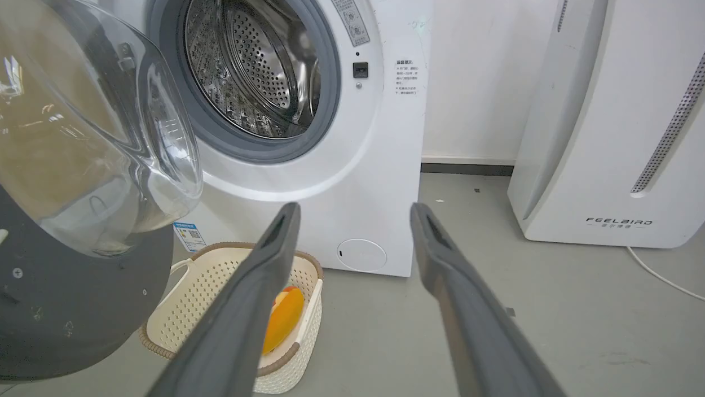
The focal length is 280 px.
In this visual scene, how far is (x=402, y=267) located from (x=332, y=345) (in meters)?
0.221

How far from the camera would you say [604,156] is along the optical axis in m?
0.548

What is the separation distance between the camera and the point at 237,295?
0.234 ft

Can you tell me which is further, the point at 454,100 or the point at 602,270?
the point at 454,100

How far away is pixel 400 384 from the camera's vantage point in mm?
499

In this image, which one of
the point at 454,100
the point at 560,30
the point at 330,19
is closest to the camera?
the point at 330,19

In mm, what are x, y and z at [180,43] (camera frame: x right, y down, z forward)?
(-315, -285, 491)

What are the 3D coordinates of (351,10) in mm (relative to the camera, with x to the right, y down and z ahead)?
(-1, -253, 364)

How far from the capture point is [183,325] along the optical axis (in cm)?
54.3

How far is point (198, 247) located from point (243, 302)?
2.543ft

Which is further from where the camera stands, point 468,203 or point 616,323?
point 468,203

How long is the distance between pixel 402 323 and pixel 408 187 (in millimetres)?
302

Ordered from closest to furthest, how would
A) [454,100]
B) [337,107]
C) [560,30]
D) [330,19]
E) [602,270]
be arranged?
[330,19] → [337,107] → [560,30] → [602,270] → [454,100]

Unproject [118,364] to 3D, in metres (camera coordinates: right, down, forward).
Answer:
(-0.491, 0.349, 0.557)

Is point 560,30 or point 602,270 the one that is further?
point 602,270

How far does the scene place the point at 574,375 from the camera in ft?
1.593

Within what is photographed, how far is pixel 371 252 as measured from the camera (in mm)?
616

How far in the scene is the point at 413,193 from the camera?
0.502 m

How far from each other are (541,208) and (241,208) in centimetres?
70.6

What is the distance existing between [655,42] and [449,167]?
627 mm

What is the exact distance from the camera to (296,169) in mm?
540

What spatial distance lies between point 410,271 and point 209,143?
0.542 metres

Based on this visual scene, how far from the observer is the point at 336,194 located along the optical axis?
0.537 metres
